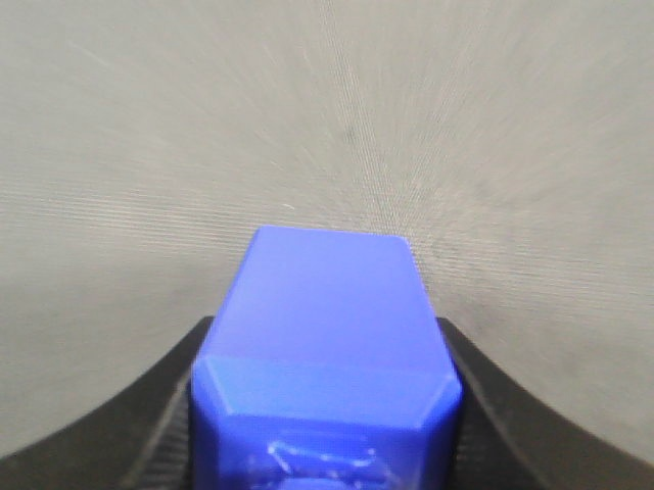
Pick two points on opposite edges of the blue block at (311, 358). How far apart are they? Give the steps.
Physical size ≈ 4.3 cm
Edge pixels: (197, 358), (450, 358)
Size in the image = 450 − 197 = 253 px
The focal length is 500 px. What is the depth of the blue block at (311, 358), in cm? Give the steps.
Depth = focal length × physical size / size in the image = 500 × 4.3 / 253 = 8.5 cm
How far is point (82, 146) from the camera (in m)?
0.29
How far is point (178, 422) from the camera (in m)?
0.07
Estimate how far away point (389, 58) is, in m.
0.29
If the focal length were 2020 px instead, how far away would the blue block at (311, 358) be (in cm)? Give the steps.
Depth = focal length × physical size / size in the image = 2020 × 4.3 / 253 = 34.3 cm
